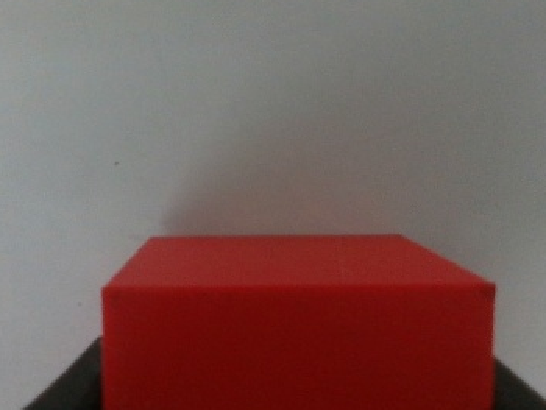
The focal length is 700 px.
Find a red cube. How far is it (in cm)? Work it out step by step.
Location: (297, 346)
Endpoints: (103, 361), (492, 361)
Apparent span = 492 - 103 = 389 px
Actual span ≈ 5.0 cm
Distance = focal length × actual span / apparent span = 700 × 5.0 / 389 = 9.0 cm
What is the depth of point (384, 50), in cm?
13.9
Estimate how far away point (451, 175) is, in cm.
14.0
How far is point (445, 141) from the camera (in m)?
0.140
